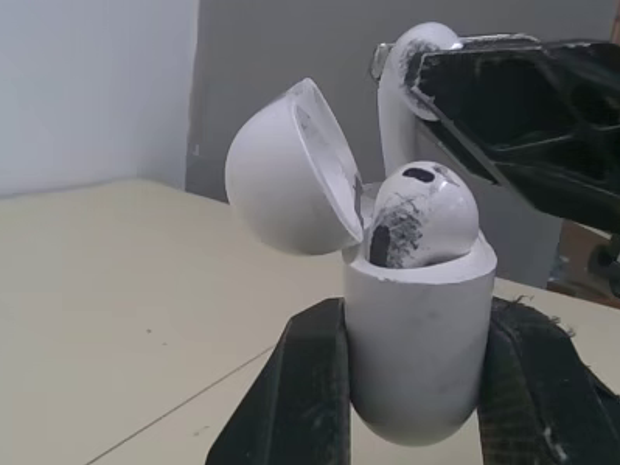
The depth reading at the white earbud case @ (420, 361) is 7.6cm.
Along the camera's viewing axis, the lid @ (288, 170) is 7.6cm out.
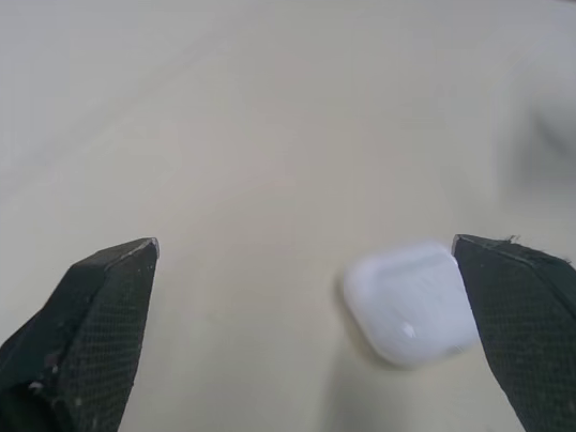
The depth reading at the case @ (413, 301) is 14.1cm.
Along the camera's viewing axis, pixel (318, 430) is 11.4cm out.
